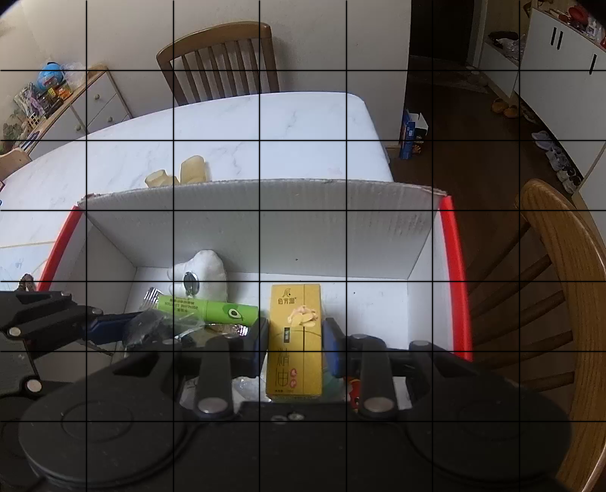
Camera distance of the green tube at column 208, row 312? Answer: Somewhere near 0.205 m.
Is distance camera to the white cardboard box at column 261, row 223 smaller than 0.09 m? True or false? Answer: false
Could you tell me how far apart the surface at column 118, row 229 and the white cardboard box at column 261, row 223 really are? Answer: I get 0.133 m.
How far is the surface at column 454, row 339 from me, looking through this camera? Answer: 0.108 m.
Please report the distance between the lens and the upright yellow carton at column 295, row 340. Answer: It's 0.134 m away.
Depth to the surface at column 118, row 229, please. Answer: About 0.210 m from the camera.
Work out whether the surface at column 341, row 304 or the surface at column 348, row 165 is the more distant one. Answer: The surface at column 348, row 165 is more distant.
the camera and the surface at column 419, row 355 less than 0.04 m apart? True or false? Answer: false
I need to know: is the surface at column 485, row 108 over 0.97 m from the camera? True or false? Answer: true
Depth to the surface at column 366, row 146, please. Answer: That's 0.321 m.
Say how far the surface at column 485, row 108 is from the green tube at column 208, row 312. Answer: About 2.354 m apart.
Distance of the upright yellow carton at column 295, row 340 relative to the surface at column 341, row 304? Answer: 0.099 m
